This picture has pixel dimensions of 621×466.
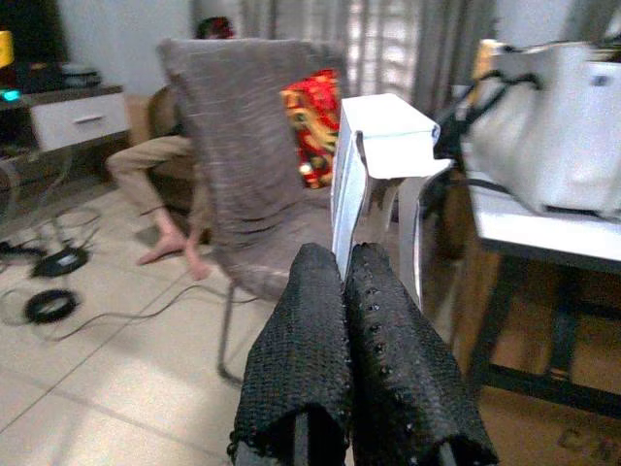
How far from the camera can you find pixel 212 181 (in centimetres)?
84.4

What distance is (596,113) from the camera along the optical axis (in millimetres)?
425

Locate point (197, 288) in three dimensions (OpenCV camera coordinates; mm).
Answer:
(-407, 213, 1391)

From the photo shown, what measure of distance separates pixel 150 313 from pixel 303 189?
2.124 feet

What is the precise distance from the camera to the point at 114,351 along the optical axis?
1121 millimetres

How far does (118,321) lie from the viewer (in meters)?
1.232

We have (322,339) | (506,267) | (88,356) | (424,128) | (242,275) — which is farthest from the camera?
(88,356)

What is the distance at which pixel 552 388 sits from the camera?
52.4 cm

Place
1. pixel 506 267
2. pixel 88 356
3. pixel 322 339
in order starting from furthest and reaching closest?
pixel 88 356, pixel 506 267, pixel 322 339

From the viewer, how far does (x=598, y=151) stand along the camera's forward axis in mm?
440

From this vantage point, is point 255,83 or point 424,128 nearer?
point 424,128

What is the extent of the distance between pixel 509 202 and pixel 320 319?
51.5 cm

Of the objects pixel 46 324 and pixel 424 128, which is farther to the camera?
pixel 46 324

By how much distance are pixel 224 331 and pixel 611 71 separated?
892mm

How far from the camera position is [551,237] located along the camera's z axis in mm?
422

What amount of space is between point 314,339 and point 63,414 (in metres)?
1.165

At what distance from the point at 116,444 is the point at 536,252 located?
96.5 cm

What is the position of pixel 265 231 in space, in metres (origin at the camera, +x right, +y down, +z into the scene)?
(-0.115, 0.006, 0.980)

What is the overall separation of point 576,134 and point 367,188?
46.4 centimetres

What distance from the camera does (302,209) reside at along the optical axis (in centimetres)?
112.2

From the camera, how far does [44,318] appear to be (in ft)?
3.998

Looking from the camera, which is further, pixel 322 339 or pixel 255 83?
pixel 255 83

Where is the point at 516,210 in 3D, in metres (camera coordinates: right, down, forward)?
(0.257, -0.024, 0.484)
